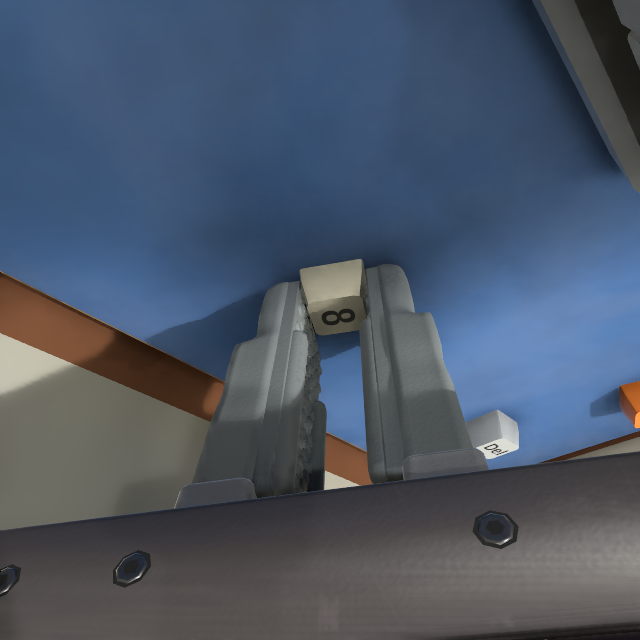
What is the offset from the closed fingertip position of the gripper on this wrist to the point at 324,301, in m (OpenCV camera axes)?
(-0.005, -0.004, -0.015)

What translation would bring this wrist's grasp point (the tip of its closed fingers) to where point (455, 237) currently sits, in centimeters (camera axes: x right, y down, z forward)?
(3.0, -2.1, -1.5)

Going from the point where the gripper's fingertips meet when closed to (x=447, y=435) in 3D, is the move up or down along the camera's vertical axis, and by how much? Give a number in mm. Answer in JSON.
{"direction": "down", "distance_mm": 20}

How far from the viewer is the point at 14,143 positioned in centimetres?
11.2

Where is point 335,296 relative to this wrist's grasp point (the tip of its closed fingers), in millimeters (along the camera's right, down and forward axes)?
(-2, -5, -16)

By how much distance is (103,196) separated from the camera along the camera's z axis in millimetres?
123

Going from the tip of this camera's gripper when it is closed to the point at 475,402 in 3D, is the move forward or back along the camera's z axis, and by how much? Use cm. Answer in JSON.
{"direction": "forward", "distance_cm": 5.5}

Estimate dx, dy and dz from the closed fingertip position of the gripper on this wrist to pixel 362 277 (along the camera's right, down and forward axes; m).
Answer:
(0.005, -0.010, -0.013)

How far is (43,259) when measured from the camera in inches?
5.45

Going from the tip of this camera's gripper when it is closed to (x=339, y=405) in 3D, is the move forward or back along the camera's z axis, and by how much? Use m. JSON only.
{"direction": "forward", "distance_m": 0.052}

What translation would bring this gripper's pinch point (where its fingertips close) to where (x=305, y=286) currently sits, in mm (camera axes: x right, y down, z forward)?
(-10, -8, -12)

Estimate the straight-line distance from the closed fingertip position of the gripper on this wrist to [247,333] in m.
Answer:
0.03

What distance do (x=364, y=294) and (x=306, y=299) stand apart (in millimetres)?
16

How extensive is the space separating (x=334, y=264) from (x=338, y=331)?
0.02 m

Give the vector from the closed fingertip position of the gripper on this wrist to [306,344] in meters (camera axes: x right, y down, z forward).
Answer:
(-0.010, 0.007, -0.031)

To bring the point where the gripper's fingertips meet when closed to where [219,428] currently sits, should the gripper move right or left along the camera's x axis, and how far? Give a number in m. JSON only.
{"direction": "left", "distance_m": 0.025}

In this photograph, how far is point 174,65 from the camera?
10.1cm

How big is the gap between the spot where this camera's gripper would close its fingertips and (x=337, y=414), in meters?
0.07

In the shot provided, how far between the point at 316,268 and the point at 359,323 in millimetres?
20

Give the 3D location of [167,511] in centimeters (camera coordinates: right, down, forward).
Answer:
(-2.1, 2.6, 7.0)
